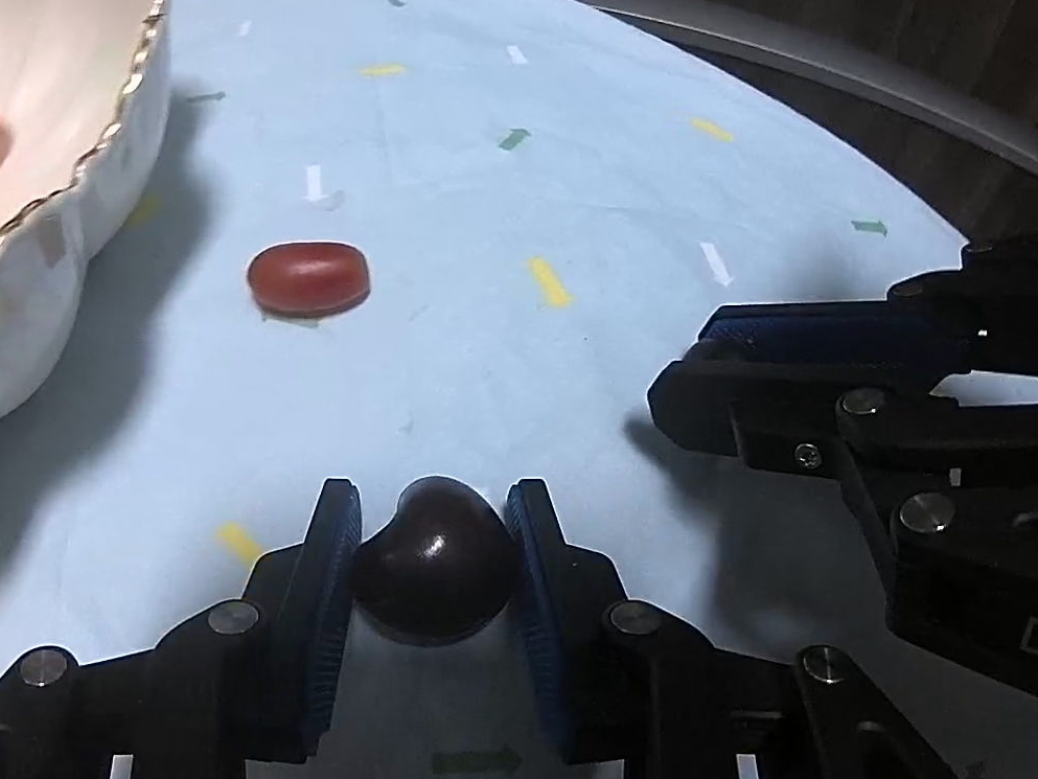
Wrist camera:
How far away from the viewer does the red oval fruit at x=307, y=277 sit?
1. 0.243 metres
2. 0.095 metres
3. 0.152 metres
3. 0.152 metres
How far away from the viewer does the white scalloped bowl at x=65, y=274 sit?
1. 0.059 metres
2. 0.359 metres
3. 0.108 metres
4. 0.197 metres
3. 0.108 metres
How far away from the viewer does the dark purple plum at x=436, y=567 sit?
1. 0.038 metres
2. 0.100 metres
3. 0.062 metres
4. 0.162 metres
2. 0.100 metres
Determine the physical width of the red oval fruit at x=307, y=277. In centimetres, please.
1.9 centimetres
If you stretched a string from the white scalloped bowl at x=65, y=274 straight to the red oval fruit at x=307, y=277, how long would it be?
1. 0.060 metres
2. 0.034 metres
1. 0.060 metres
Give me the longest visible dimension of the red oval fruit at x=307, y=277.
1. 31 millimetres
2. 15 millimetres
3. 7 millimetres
1. 31 millimetres
